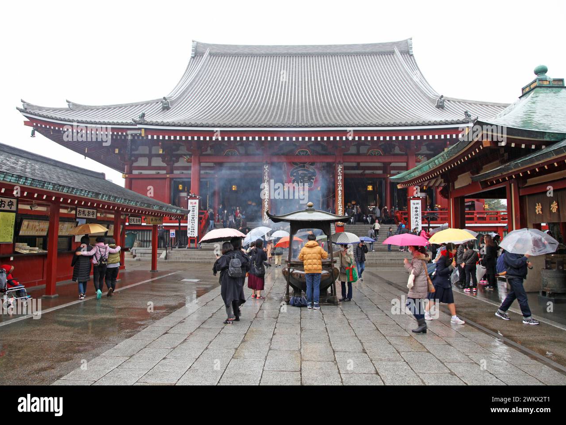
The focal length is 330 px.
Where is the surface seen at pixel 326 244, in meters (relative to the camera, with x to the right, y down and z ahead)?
(1.98, 1.47, 15.20)

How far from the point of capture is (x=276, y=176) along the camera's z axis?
2164cm

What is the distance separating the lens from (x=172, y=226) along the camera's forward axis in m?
19.5

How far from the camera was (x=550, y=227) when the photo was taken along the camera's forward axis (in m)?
12.6

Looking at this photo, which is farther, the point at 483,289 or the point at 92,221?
the point at 92,221

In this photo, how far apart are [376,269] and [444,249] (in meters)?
9.13

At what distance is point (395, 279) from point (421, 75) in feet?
67.8

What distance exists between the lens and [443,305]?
25.7 ft

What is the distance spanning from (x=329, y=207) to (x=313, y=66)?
12.7 m

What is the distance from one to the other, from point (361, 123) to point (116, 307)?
1490 centimetres

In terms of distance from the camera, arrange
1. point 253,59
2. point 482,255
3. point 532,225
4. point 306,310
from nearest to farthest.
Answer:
point 306,310, point 532,225, point 482,255, point 253,59

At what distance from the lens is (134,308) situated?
705cm

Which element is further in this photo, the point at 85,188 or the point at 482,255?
the point at 482,255

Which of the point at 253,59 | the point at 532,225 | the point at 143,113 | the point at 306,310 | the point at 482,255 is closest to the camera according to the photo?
the point at 306,310

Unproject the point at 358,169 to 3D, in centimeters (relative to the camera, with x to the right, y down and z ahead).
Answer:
(495, -282, 2172)

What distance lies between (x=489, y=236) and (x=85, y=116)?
69.3ft

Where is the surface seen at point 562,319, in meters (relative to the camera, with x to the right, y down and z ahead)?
(5.12, 1.97, 6.11)

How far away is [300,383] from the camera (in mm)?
3478

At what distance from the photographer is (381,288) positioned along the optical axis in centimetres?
997

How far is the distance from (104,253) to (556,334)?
906 centimetres

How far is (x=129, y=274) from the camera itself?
12.2 meters

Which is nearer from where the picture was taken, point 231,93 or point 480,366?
point 480,366

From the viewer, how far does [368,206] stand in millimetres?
23308
